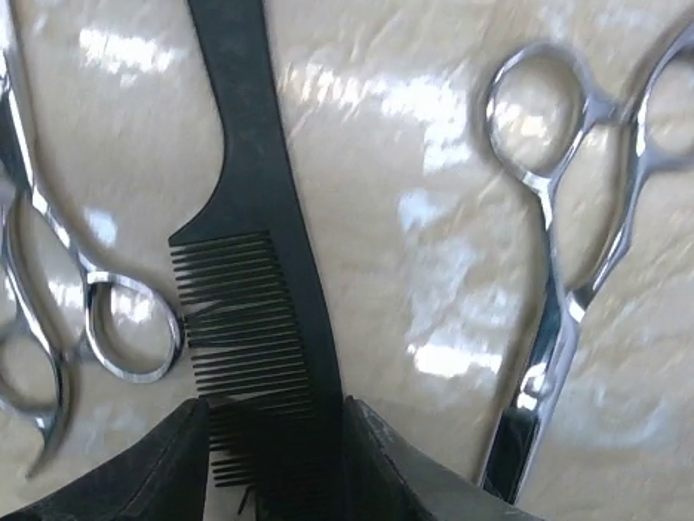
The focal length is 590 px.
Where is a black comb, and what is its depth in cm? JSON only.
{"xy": [261, 346], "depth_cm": 14.7}
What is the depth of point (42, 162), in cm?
14.0
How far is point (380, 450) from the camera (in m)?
0.106
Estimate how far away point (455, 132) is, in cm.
13.2
